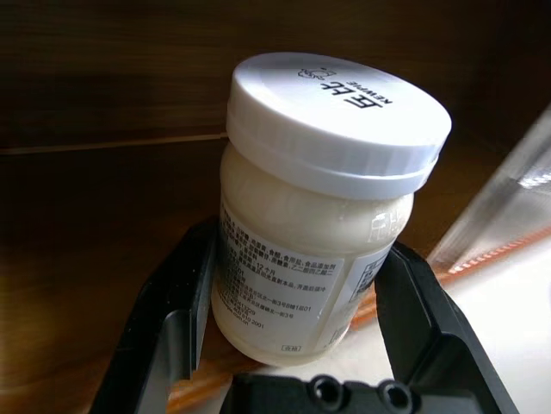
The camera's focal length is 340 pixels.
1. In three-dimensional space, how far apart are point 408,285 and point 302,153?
4.5 cm
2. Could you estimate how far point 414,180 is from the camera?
7.0 cm
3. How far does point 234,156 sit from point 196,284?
3.0 cm
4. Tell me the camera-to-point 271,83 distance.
7.4 cm
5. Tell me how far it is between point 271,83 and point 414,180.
3.7 cm
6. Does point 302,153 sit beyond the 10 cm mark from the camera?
no
